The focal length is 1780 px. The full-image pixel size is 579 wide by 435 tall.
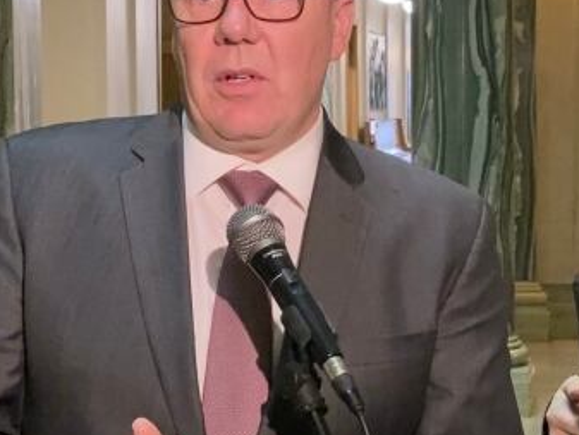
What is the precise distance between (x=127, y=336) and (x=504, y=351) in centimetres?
48

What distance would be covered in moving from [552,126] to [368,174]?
1007 centimetres

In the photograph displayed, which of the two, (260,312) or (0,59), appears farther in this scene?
(0,59)

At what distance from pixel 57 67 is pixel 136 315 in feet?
41.6

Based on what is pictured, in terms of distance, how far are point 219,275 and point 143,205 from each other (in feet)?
0.41

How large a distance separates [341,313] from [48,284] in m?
0.35

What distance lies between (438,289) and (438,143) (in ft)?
21.6

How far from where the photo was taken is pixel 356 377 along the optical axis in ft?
6.81

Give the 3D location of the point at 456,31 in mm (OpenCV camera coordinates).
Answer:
(806, -896, 8662)

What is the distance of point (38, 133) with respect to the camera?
2.26 meters

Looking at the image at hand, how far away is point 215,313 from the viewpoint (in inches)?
83.4

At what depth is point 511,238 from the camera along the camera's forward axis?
1023 cm

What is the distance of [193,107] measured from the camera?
2165 millimetres

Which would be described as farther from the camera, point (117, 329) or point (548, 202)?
point (548, 202)

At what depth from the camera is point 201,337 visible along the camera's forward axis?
212 centimetres

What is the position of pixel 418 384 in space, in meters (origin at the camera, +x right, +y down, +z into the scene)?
(0.15, 0.20, 2.13)

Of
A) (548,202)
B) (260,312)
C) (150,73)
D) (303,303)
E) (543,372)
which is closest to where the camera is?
(303,303)

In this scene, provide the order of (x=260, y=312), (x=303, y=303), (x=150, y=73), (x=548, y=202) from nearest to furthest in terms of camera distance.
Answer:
(x=303, y=303)
(x=260, y=312)
(x=548, y=202)
(x=150, y=73)

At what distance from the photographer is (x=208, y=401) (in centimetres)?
209

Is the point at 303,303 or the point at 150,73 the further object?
the point at 150,73

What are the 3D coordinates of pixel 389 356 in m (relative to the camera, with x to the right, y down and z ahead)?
(0.12, 0.16, 2.10)

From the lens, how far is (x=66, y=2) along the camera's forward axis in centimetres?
1466

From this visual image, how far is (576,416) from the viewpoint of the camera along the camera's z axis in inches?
109
